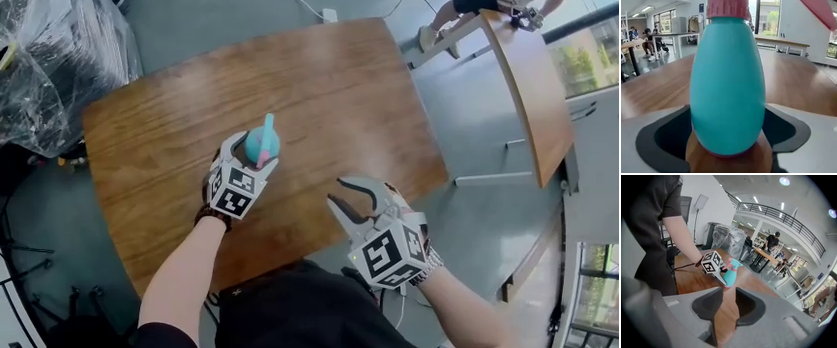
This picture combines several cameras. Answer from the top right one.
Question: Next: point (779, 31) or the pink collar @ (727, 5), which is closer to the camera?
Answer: pink collar @ (727, 5)

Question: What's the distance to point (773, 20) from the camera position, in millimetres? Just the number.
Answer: 2912

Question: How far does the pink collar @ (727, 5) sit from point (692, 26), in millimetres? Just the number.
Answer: 4831

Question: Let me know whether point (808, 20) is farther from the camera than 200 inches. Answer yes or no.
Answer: No.

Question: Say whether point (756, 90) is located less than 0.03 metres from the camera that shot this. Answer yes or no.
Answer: No.

